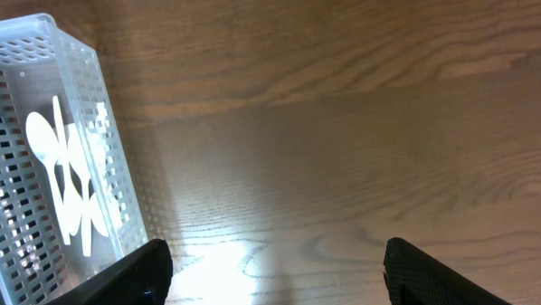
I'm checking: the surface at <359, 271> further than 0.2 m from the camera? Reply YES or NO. YES
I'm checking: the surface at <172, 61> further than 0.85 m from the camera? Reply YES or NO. NO
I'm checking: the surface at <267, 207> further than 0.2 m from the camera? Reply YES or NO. YES
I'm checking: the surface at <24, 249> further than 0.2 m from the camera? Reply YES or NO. YES
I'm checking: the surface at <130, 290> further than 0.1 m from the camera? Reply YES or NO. NO
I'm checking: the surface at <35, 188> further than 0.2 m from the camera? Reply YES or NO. YES
